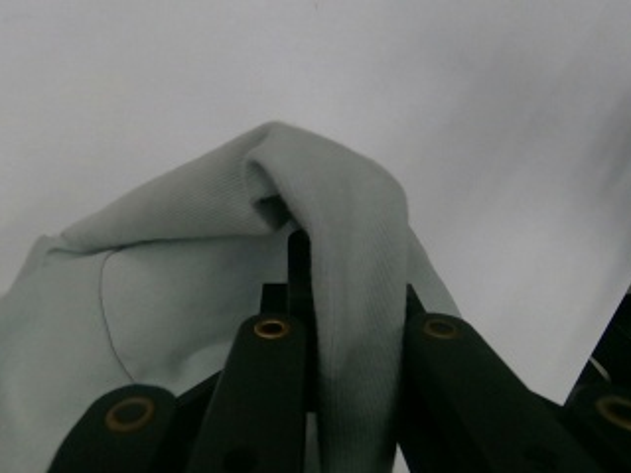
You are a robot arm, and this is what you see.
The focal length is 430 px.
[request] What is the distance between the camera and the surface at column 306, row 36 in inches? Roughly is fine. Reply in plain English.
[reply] That's 11 inches.
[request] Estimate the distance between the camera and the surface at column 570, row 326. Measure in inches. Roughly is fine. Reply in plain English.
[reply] About 11 inches.
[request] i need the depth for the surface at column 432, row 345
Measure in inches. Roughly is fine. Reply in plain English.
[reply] Somewhere near 3 inches.
